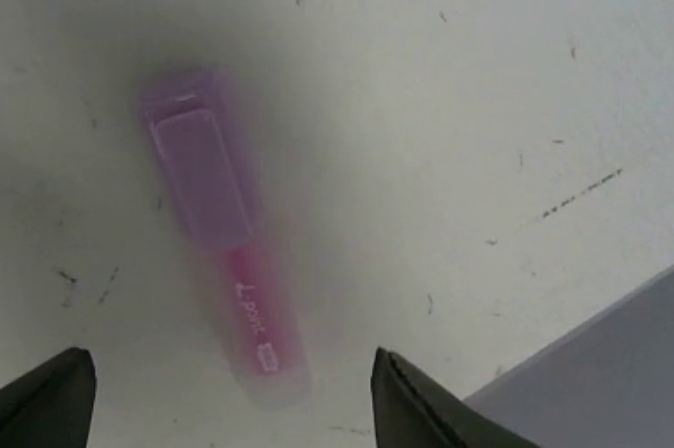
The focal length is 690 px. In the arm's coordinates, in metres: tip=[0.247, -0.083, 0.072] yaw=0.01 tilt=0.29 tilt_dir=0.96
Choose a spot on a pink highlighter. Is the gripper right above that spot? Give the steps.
Pink highlighter: at (224, 256)
Where the gripper would land: (205, 228)
Error right in the image ≈ 0.006 m
Error up in the image ≈ -0.011 m
Image right, in the arm's axes = (cos(yaw), sin(yaw)) = (cos(0.01), sin(0.01)) = (1.000, 0.010)
Image up, in the arm's axes = (-sin(yaw), cos(yaw)) = (-0.010, 1.000)
Move = error right × image right + error up × image up = 0.006 × (1.000, 0.010) + (-0.011) × (-0.010, 1.000) = (0.006, -0.011) m
Target = tip + move = (0.247, -0.083) + (0.006, -0.011) = (0.253, -0.094) m
Length of the move = √(0.006² + (-0.011)²) = 0.013 m
Lined up (within 0.02 m)? 0.013 < 0.02, so yes
